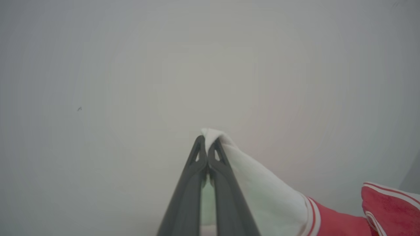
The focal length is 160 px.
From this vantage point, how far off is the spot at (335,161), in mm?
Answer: 315 mm.
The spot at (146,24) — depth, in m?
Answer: 0.324 m.
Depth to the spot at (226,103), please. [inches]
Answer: 12.4 in.
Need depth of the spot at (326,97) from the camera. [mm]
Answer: 380 mm.
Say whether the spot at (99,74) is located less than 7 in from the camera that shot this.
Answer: Nope.
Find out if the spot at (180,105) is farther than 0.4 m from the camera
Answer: Nope.
